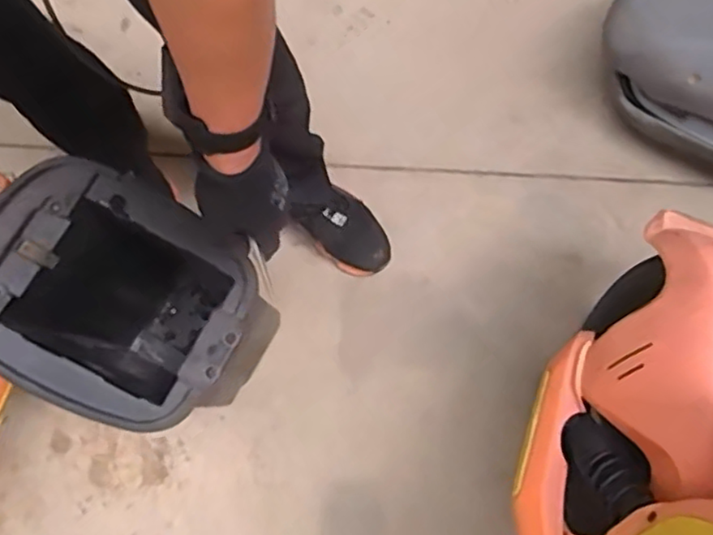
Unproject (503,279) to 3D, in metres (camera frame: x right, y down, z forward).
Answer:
(0.242, 0.019, 1.039)

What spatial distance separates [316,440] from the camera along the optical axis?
1028mm

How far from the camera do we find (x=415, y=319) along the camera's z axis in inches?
41.25

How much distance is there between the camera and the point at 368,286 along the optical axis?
1.06 m

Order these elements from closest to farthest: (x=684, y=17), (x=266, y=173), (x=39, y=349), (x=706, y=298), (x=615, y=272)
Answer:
(x=266, y=173) < (x=706, y=298) < (x=39, y=349) < (x=684, y=17) < (x=615, y=272)

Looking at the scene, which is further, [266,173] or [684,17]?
[684,17]

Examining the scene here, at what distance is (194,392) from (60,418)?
17.42 inches

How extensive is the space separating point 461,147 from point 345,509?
2.002 ft

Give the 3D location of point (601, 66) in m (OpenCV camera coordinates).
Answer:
(0.430, -0.353, 1.074)

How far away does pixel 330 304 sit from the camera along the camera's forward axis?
106.3cm

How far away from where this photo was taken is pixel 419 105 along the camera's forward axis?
1088 mm

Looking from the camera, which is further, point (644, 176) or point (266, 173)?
point (644, 176)

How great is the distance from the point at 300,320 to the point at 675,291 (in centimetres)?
58.1

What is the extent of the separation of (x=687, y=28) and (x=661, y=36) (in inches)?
1.41

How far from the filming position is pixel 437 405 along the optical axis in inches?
39.90

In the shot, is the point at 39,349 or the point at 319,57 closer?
the point at 39,349

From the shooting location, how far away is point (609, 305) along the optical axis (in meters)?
0.78

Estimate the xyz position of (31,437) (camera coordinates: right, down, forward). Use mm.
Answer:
(-508, 265, 1050)

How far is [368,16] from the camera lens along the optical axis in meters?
1.16

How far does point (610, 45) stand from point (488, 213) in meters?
0.33

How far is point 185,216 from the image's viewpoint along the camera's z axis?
761 mm

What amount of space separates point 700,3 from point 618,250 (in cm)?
39.1

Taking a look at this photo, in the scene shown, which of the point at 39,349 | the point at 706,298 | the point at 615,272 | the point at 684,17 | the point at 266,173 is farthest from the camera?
the point at 615,272
